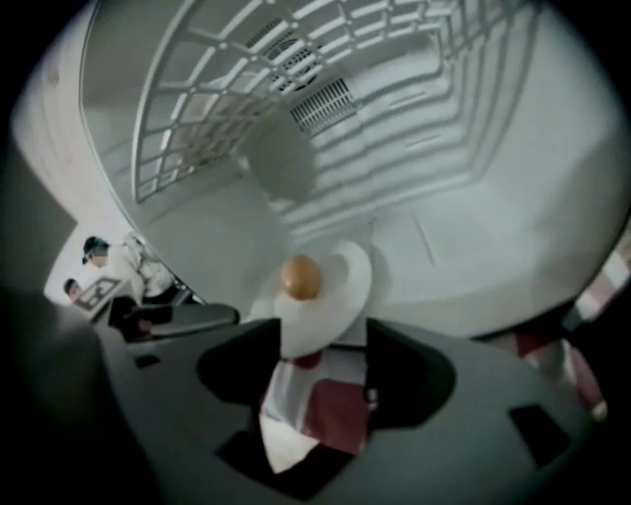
Estimate how far from the lens pixel [440, 140] is. (Unit: centimetres) Roughly is fine. Leave out the unit. 14
Between pixel [432, 296] and pixel [227, 131], how far is it in centimetres? Roughly is fine. Leave out the unit. 27
Pixel [227, 131] nearer to the lens than pixel [432, 296]? nope
Determine whether pixel [333, 351] is positioned farther from the camera than pixel [348, 380]. yep
How much distance lies between pixel [341, 354] and pixel [440, 140], point to point in centimetres? Roughly is fine. Leave out the unit. 30
